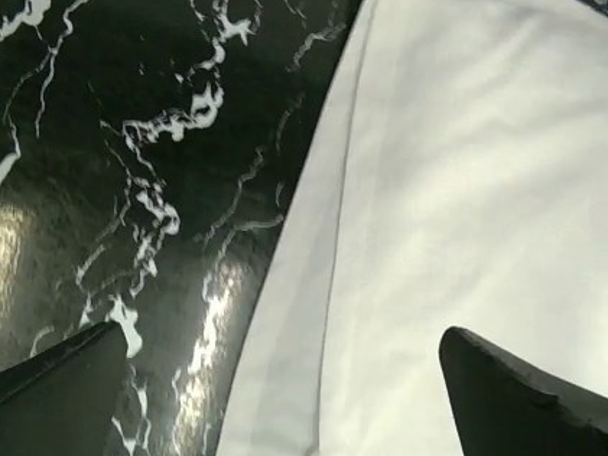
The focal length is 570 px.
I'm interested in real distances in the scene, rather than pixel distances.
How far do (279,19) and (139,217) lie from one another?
148 millimetres

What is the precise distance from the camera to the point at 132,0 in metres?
0.326

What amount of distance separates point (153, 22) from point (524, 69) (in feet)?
0.842

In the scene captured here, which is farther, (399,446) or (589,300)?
(589,300)

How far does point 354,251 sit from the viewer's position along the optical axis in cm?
38.5

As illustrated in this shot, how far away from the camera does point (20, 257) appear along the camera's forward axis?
1.053 ft

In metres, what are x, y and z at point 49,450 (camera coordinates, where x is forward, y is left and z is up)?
(0.099, 0.047, -0.041)

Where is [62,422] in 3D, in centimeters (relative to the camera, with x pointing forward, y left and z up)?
(10.5, 4.7, -3.8)

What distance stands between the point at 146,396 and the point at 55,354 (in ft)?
0.843

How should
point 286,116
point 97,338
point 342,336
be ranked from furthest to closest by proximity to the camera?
point 342,336 > point 286,116 > point 97,338

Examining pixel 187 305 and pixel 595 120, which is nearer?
pixel 187 305

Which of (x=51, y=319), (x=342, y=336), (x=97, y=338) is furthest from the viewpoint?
(x=342, y=336)

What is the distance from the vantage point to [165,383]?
1.163 ft

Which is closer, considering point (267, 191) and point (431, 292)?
point (267, 191)

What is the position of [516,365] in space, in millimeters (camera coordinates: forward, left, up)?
(111, -42, -27)

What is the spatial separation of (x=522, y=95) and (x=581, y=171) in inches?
3.10

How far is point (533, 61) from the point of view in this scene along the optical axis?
411mm

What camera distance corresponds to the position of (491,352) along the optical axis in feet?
0.390

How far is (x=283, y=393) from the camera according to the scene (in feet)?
1.247

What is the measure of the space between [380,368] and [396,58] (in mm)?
214

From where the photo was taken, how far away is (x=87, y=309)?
33.5cm

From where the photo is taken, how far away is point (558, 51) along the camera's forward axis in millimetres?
416

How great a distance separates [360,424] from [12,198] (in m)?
0.275
